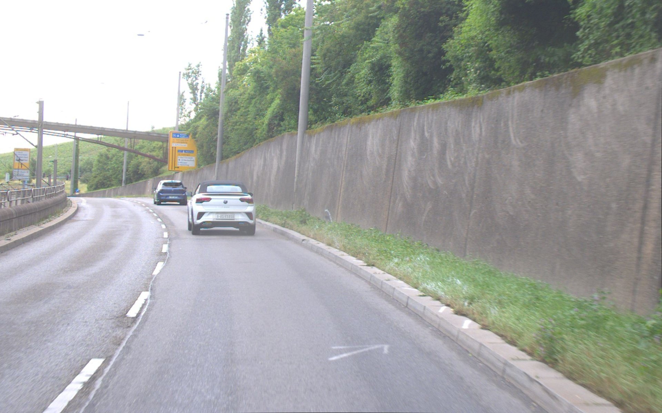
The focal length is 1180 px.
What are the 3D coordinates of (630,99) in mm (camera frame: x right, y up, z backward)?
(3032, 1028, -11865)

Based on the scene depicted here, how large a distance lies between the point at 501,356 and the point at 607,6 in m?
7.19

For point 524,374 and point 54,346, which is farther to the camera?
point 54,346

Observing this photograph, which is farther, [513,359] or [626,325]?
[626,325]

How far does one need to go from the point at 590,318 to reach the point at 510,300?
249 centimetres

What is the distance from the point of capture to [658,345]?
884 cm

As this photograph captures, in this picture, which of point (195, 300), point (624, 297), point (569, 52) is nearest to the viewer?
point (624, 297)

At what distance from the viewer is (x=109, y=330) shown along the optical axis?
1185 centimetres

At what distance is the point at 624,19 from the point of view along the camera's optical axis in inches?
616

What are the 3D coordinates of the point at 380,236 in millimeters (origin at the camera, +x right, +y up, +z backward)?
(1106, -734, -25288)

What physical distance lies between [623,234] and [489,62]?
41.9 feet

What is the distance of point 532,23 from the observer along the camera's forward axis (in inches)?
821

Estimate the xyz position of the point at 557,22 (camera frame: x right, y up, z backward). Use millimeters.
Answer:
(3857, 3019, -19898)

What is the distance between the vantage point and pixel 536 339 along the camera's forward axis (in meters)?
9.63

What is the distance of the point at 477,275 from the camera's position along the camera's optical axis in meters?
15.0

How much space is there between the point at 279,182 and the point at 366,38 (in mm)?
12508

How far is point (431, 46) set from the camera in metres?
29.1

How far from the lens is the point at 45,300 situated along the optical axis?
47.7ft

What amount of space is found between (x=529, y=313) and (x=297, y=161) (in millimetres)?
35874

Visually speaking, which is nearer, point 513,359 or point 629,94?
point 513,359

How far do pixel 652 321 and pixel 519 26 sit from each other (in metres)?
10.6

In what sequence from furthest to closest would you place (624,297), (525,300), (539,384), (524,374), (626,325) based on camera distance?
(525,300) → (624,297) → (626,325) → (524,374) → (539,384)

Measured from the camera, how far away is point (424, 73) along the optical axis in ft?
104
